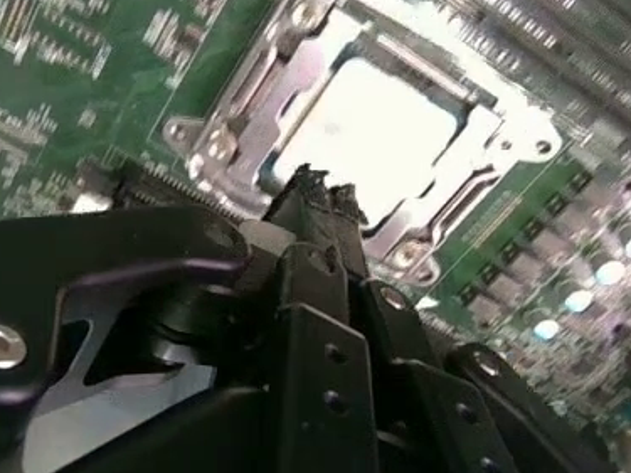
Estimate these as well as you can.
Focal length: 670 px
| point <517, 238> depth | 221 millimeters |
| point <29, 91> vs point <53, 404> closest | point <53, 404> |
| point <413, 95> depth value | 188 millimeters |
| point <228, 285>-to-point <514, 345> depth gap | 136 millimeters |
| distance camera to point <132, 217> | 101 millimeters |
